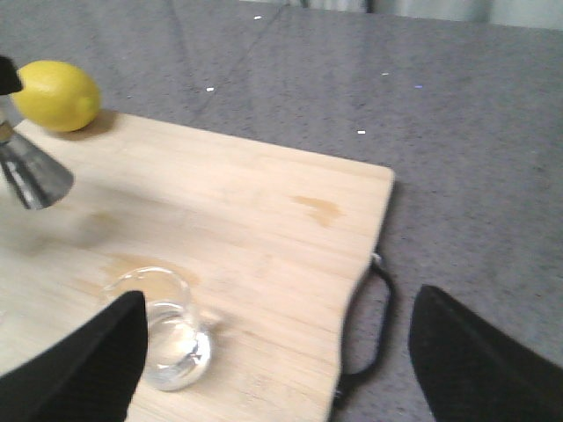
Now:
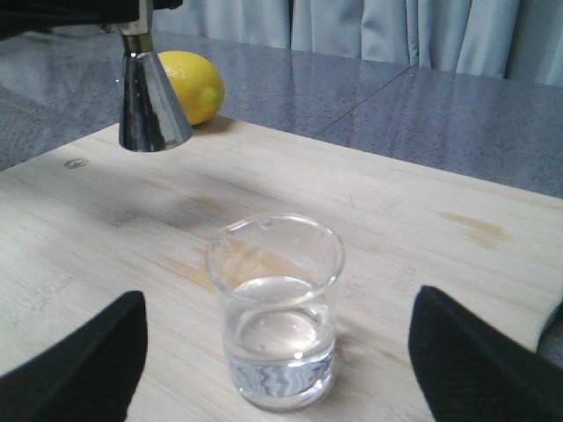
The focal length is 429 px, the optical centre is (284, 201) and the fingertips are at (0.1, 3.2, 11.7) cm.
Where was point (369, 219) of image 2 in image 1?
[239, 213]
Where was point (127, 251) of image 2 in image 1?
[47, 280]
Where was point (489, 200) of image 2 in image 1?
[331, 177]
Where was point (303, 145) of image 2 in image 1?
[183, 136]
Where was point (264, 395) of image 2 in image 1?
[165, 382]
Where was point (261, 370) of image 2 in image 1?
[159, 367]
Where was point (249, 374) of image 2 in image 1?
[152, 372]
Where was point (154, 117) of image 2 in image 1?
[38, 186]
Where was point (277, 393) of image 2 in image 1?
[173, 379]
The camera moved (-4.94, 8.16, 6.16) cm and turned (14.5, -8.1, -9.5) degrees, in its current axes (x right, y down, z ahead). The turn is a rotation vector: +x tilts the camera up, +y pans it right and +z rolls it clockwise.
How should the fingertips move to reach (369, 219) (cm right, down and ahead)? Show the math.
Match in image 1: (239, 213)
Lens distortion: small
With the camera's turn undone = (239, 213) rotated by (-14.5, 8.1, 9.5) degrees = (289, 321)
Disparity in y = 321 - 219 = 102 px
Pixels from centre = 321 - 201 = 120 px
Depth = (focal length · move down - pixels from centre · move ahead) / disparity = (429 · 8.16 - 120 · 6.16) / 102 = (3500.64 - 739.2) / 102 = 2761.44 / 102 = 27.1 cm
Right of the camera = (x - centre x) · depth / focal length = (369 - 284) · 27.1 / 429 = 5.4 cm
Down from the camera = (y - centre y) · depth / focal length = (219 - 201) · 27.1 / 429 = 1.1 cm
Offset = (right, down, depth) - fingertips = (5.4, 1.1, 27.1) - (0.1, 3.2, 11.7) = (5.3, -2.1, 15.4) cm
Would the fingertips close on that exact spot? no
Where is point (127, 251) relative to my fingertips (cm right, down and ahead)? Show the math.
Match in image 1: (47, 280)
Lens distortion: small
With the camera's turn undone = (47, 280) rotated by (-14.5, 8.1, 9.5) degrees = (89, 353)
Disparity in y = 353 - 251 = 102 px
Pixels from centre = 353 - 201 = 152 px
Depth = (focal length · move down - pixels from centre · move ahead) / disparity = (429 · 8.16 - 152 · 6.16) / 102 = (3500.64 - 936.32) / 102 = 2564.32 / 102 = 25.1 cm
Right of the camera = (x - centre x) · depth / focal length = (127 - 284) · 25.1 / 429 = -9.2 cm
Down from the camera = (y - centre y) · depth / focal length = (251 - 201) · 25.1 / 429 = 2.9 cm
Offset = (right, down, depth) - fingertips = (-9.2, 2.9, 25.1) - (0.1, 3.2, 11.7) = (-9.3, -0.3, 13.4) cm
Would the fingertips close on that exact spot? no
